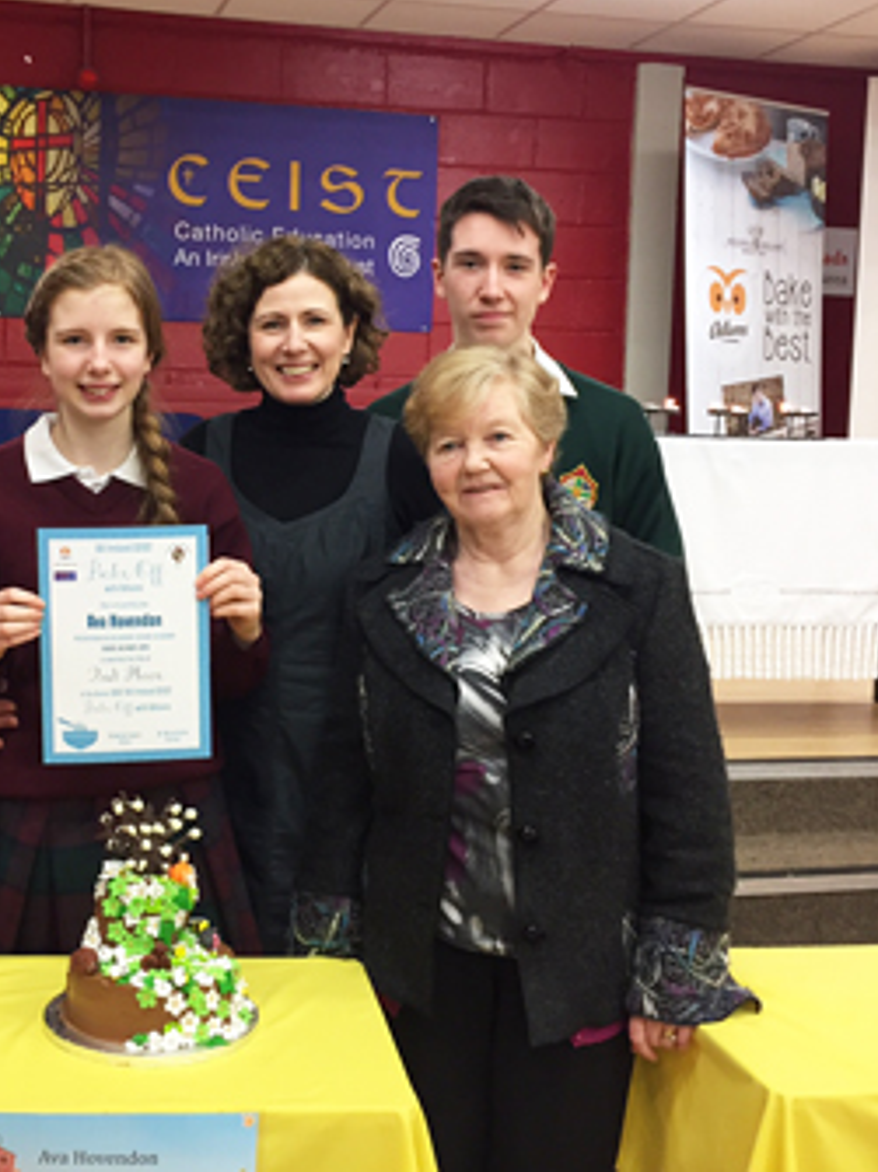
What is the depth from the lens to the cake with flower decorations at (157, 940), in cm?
130.8
